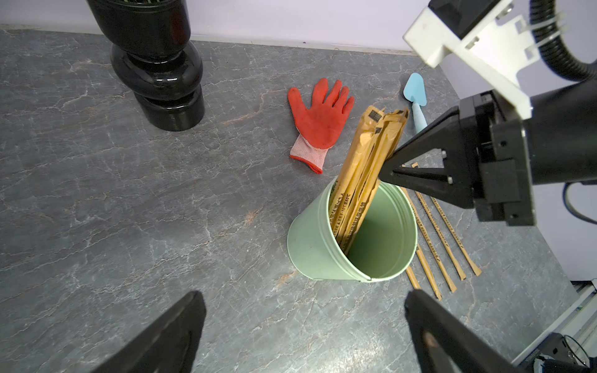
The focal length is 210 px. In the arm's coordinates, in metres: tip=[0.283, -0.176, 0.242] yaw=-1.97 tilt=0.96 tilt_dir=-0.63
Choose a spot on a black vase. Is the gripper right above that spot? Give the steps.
Black vase: pixel (156, 60)
Spot straight below the gripper: (251, 296)
Error right in the image ≈ -0.144 m
Error up in the image ≈ 0.232 m
Image right, in the arm's axes = (cos(yaw), sin(yaw)) = (cos(-1.97), sin(-1.97)) = (-0.389, -0.921)
Image up, in the arm's axes = (-sin(yaw), cos(yaw)) = (0.921, -0.389)
Move = error right × image right + error up × image up = -0.144 × (-0.389, -0.921) + 0.232 × (0.921, -0.389) = (0.270, 0.042) m
New position = tip + move = (0.283, -0.176) + (0.270, 0.042) = (0.553, -0.134) m
Length of the move = √(0.270² + 0.042²) = 0.273 m
Lined up (within 0.02 m)? 0.273 ≥ 0.02, so no
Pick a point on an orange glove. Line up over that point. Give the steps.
Orange glove: pixel (320, 122)
Spot straight below the gripper: (251, 296)
Error right in the image ≈ 0.106 m
Error up in the image ≈ 0.294 m
Image right, in the arm's axes = (cos(yaw), sin(yaw)) = (cos(-1.97), sin(-1.97)) = (-0.389, -0.921)
Image up, in the arm's axes = (-sin(yaw), cos(yaw)) = (0.921, -0.389)
Move = error right × image right + error up × image up = 0.106 × (-0.389, -0.921) + 0.294 × (0.921, -0.389) = (0.230, -0.212) m
New position = tip + move = (0.283, -0.176) + (0.230, -0.212) = (0.513, -0.388) m
Length of the move = √(0.230² + (-0.212)²) = 0.313 m
Lined up before moving (within 0.02 m)? 0.313 ≥ 0.02, so no
